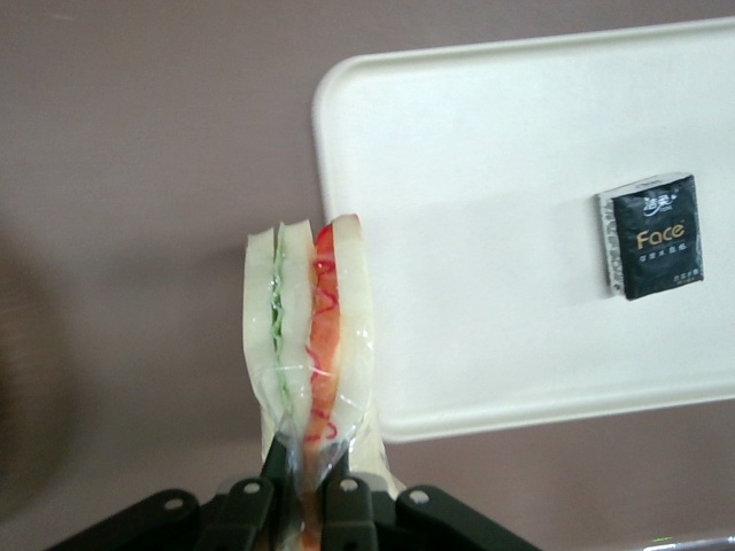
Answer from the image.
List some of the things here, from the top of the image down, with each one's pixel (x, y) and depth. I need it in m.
- white tray: [472, 176]; 0.301 m
- black tissue packet: [651, 231]; 0.283 m

